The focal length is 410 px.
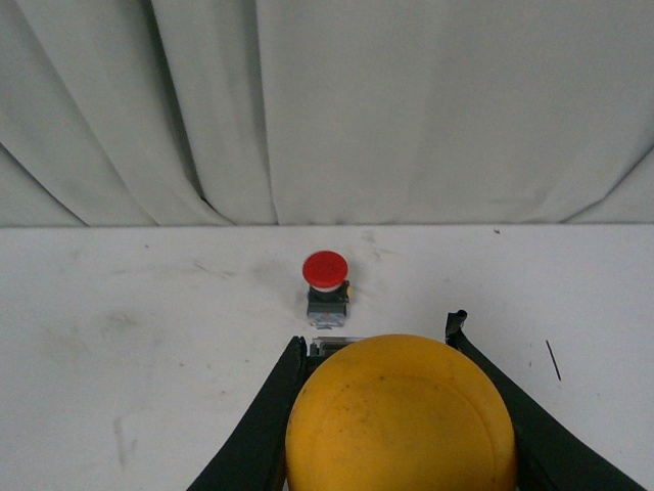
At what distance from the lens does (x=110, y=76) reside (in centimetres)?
29.4

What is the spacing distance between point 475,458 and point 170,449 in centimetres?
33.2

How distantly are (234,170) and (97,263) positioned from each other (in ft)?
0.670

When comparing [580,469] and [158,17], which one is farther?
[158,17]

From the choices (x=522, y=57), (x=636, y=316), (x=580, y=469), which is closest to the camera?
(x=580, y=469)

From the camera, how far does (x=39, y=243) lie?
18.75 inches

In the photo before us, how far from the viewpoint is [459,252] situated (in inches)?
17.67

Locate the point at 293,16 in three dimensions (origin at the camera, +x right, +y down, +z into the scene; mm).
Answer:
(-22, -152, 264)

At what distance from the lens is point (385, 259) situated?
0.445 m

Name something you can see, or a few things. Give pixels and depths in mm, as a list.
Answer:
- yellow button (401, 419): 61 mm

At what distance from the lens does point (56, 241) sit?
0.478 metres

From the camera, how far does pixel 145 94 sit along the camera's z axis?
1.018 feet

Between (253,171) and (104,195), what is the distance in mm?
170

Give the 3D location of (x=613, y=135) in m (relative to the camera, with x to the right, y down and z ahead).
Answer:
(0.246, -0.099, 0.347)

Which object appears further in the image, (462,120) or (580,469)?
(462,120)

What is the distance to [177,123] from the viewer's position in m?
0.346

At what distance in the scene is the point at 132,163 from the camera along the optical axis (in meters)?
0.373

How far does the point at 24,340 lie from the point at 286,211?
0.290m
